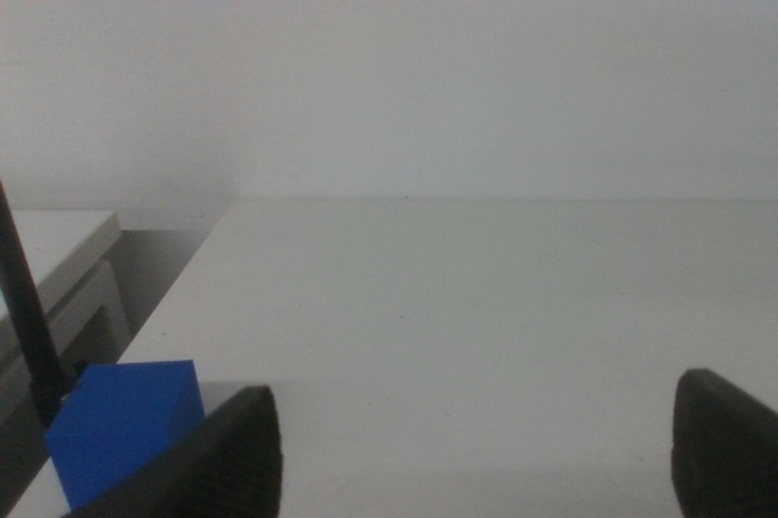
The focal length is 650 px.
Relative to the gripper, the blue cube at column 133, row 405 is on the left.
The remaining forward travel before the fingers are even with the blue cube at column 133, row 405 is 0.16 m.
